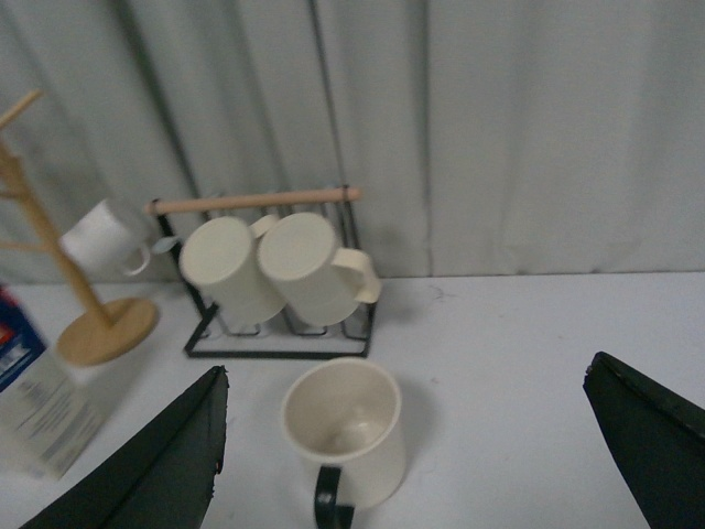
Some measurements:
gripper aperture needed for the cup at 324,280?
7.3 centimetres
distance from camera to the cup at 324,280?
40.1 centimetres
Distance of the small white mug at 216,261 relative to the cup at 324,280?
10.4 centimetres
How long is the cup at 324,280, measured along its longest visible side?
11.8 centimetres
